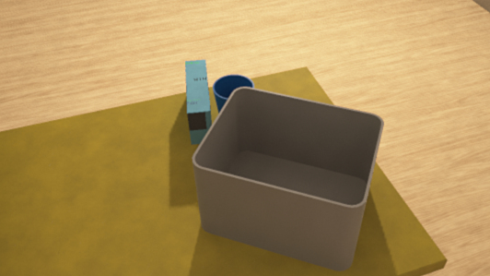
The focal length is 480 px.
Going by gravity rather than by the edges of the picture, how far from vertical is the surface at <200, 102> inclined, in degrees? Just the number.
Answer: 90
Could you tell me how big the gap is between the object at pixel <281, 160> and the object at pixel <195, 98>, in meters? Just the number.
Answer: 0.061
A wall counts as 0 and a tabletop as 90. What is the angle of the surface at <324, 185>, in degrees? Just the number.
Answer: 90
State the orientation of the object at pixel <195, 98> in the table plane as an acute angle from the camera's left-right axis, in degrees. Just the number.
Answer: 83
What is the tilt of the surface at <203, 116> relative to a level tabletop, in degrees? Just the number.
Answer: 89
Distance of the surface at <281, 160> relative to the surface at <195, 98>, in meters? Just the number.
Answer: 0.219
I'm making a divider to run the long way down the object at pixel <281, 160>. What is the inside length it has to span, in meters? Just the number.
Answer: 0.269
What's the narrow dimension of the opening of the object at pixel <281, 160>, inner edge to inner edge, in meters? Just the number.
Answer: 0.210
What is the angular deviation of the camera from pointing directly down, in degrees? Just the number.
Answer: 46
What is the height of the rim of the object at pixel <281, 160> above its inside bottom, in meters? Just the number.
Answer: 0.164
